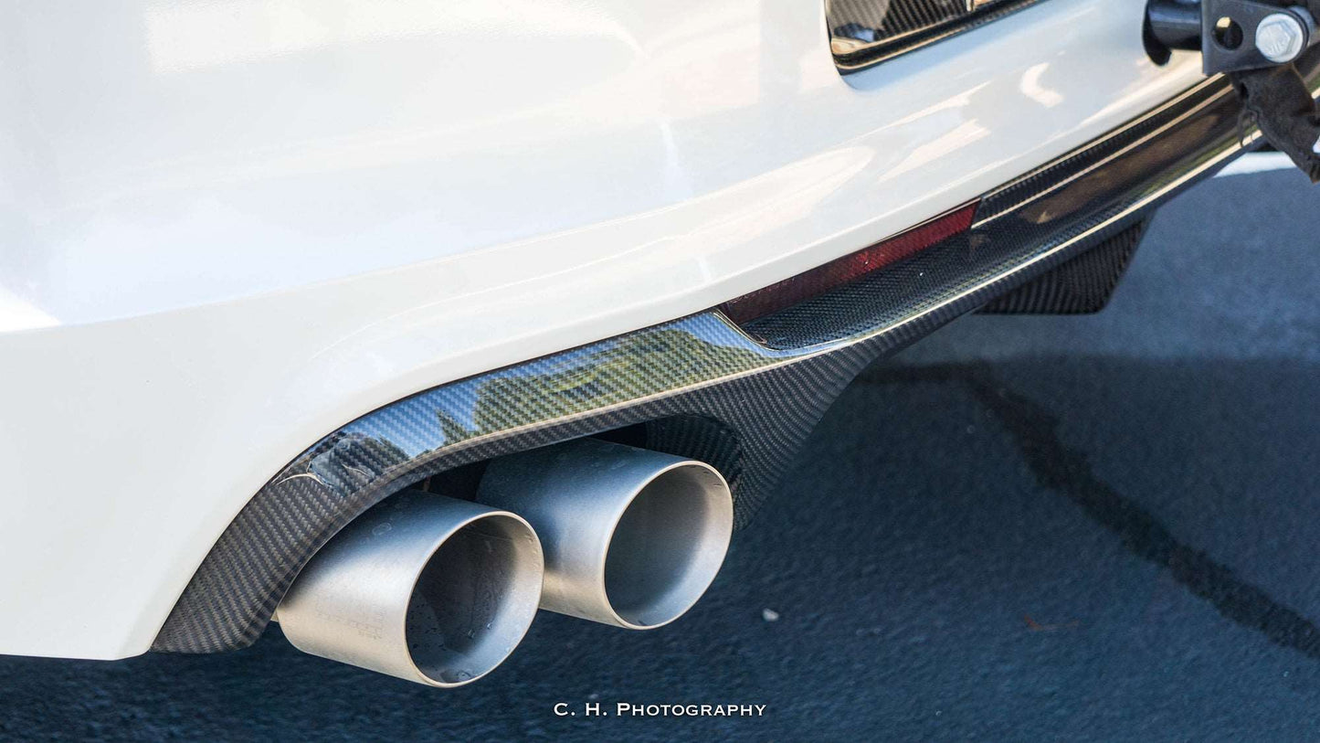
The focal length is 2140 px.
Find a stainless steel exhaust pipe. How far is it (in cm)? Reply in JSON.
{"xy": [420, 590], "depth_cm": 110.4}
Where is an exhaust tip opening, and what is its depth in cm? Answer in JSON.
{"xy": [474, 599], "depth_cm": 108.8}
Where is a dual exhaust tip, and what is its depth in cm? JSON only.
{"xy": [513, 562], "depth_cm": 107.5}
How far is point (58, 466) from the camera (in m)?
0.982
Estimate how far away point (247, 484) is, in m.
1.001
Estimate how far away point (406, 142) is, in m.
0.998
